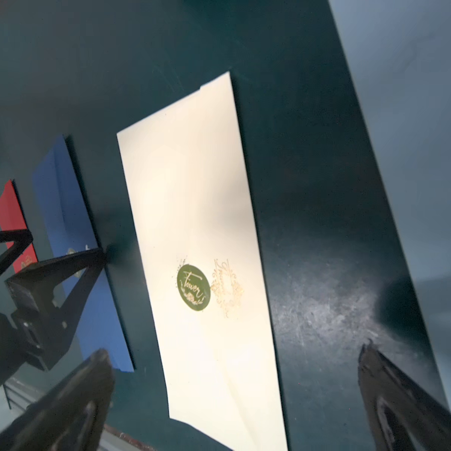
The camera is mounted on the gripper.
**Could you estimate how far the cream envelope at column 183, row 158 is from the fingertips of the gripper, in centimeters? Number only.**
11.3

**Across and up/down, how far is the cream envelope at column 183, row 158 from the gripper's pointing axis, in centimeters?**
3.1 to the left and 4.9 up

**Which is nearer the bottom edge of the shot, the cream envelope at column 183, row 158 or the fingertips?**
the fingertips

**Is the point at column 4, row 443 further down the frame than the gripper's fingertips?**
yes

